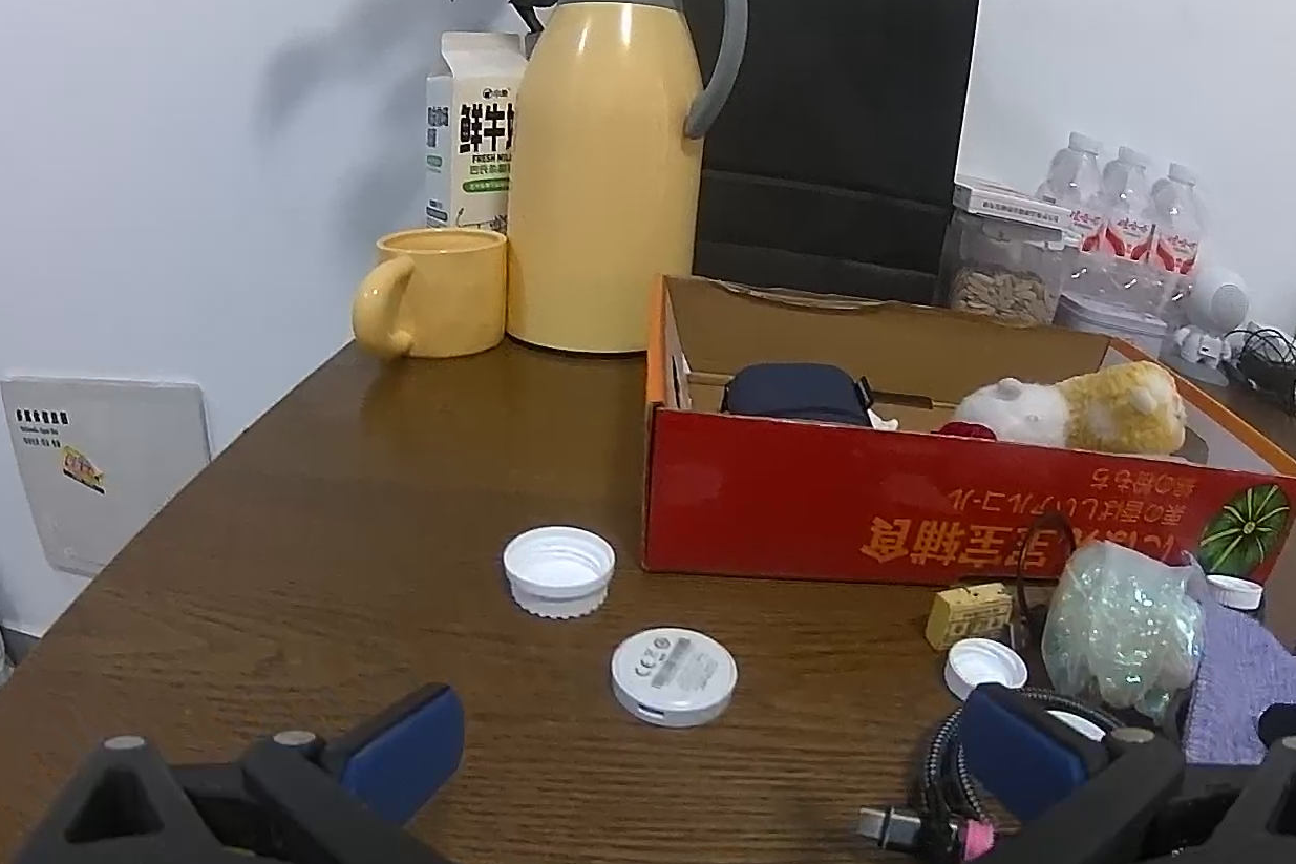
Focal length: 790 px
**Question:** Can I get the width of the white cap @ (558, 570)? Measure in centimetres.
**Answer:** About 3.9 centimetres across.

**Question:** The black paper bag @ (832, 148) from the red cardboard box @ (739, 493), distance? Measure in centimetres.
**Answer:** I'd say 44.5 centimetres.

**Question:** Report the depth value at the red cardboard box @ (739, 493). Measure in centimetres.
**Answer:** That's 29.5 centimetres.

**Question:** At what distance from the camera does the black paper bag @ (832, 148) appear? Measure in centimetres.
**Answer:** 61.5 centimetres, roughly.

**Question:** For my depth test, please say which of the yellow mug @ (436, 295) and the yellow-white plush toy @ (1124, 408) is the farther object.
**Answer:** The yellow mug is more distant.

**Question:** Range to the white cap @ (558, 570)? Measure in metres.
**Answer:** I'd estimate 0.282 metres.

